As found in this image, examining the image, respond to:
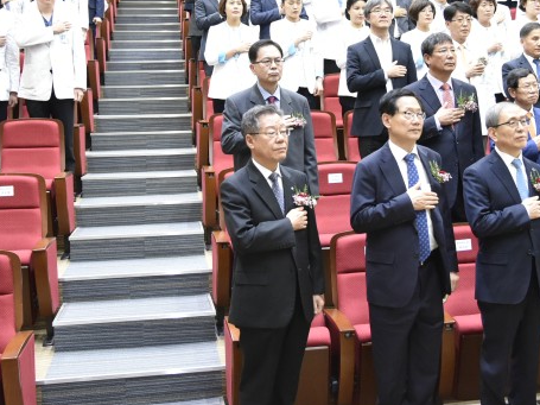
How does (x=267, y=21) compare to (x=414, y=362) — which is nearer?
(x=414, y=362)

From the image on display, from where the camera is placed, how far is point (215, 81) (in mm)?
4596

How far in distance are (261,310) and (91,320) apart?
1154 mm

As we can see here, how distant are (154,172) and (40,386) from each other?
2.02 m

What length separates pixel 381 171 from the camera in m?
2.69

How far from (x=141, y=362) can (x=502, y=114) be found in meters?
1.81

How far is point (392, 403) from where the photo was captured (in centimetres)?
279

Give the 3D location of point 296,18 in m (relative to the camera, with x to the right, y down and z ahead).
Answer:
(0.17, -1.17, 4.70)

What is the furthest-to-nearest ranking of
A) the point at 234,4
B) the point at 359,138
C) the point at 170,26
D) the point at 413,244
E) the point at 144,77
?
the point at 170,26 > the point at 144,77 > the point at 234,4 > the point at 359,138 > the point at 413,244

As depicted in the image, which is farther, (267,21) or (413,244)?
(267,21)

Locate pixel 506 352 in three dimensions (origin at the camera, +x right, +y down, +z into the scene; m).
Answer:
(0.89, 0.56, 2.83)

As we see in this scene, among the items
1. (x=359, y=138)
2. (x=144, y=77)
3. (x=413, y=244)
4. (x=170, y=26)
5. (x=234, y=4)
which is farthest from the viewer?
(x=170, y=26)

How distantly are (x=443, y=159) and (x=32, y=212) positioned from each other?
79.1 inches

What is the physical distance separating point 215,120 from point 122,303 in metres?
1.24

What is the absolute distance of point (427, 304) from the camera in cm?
274

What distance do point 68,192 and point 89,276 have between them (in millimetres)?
586

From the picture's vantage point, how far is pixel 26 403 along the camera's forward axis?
293 cm

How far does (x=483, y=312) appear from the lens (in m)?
2.83

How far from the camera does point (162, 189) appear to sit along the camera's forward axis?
15.7 feet

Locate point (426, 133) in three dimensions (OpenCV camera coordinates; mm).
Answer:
(708, -310, 3327)

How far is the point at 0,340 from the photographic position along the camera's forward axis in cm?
311

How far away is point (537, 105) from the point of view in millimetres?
3625

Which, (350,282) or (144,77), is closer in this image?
(350,282)
